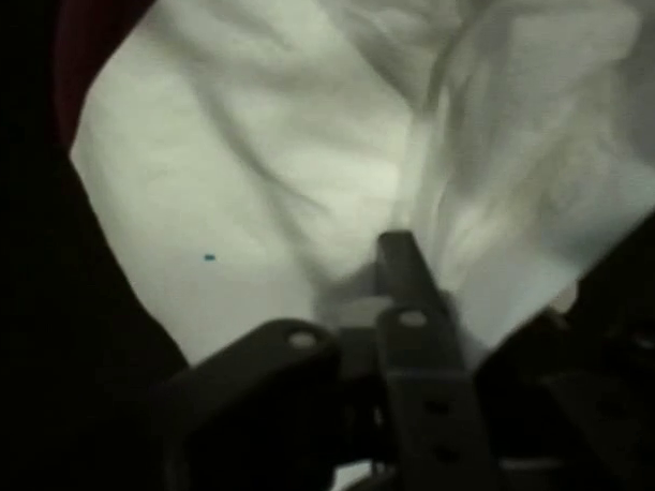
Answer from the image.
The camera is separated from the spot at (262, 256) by 0.175 m.
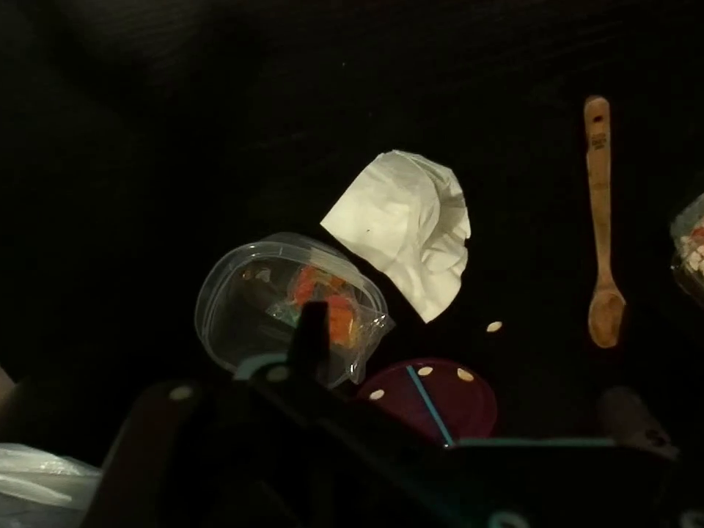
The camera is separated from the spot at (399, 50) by 0.461 m.
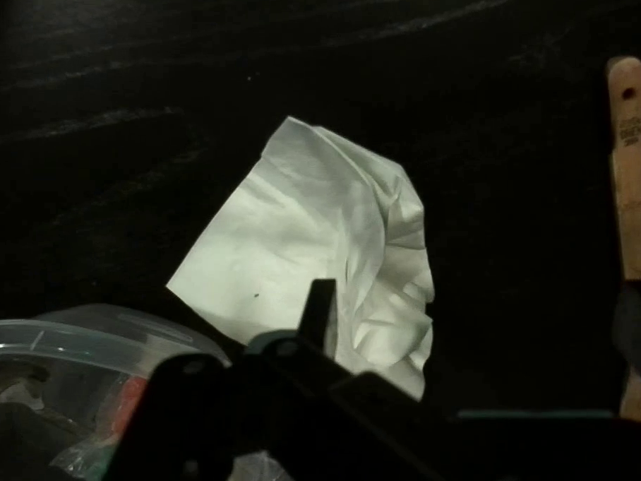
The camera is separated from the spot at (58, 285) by 0.295 m.
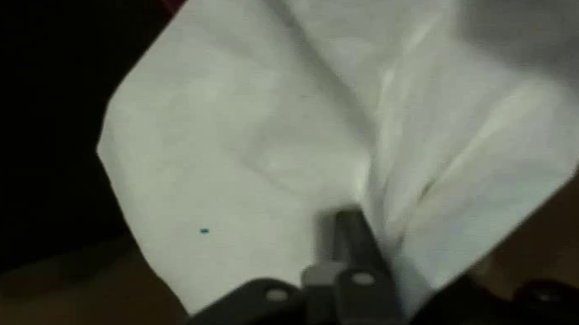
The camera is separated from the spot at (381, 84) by 0.169 m.
